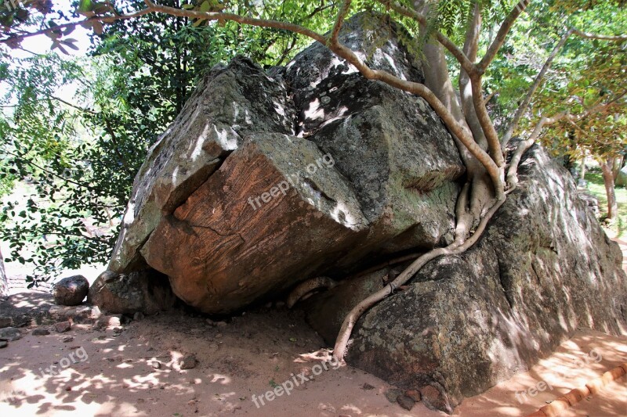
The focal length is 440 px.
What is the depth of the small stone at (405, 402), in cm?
362.7
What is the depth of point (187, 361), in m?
4.156
